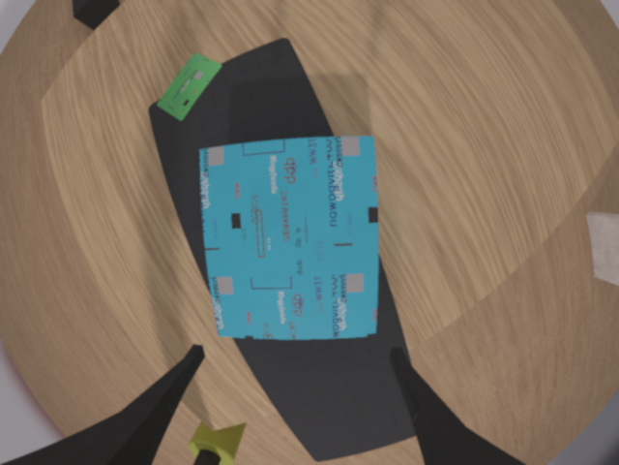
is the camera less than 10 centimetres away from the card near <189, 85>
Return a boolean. false
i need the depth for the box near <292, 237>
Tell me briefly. 20.1 centimetres or so.
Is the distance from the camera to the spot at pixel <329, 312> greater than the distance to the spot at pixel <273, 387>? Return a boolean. false
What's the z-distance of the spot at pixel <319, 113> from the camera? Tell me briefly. Around 25.5 centimetres.
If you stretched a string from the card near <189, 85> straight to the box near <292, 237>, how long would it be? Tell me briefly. Somewhere around 23.8 centimetres.
